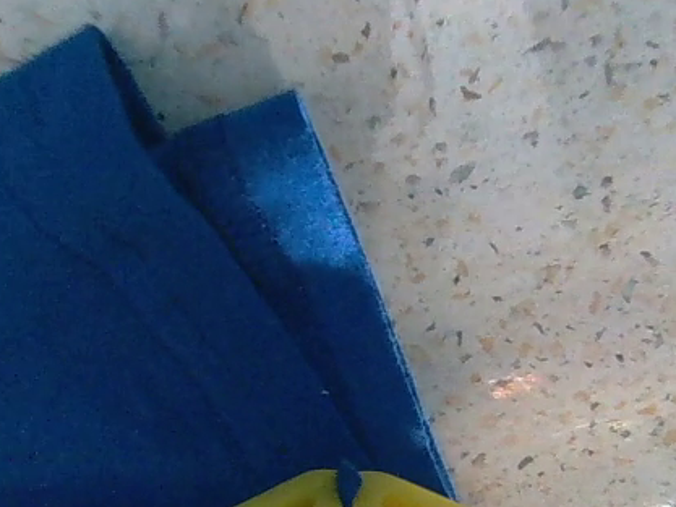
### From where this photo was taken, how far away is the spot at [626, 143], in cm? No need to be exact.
It's 11 centimetres away.

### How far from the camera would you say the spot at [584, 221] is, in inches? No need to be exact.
The spot at [584, 221] sits about 4 inches away.

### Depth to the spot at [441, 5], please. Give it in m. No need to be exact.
About 0.10 metres.

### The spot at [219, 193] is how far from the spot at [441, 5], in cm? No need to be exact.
Best guess: 4 centimetres.

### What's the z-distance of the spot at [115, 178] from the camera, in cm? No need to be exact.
10 centimetres.

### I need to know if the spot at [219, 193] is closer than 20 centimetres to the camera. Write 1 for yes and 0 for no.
1

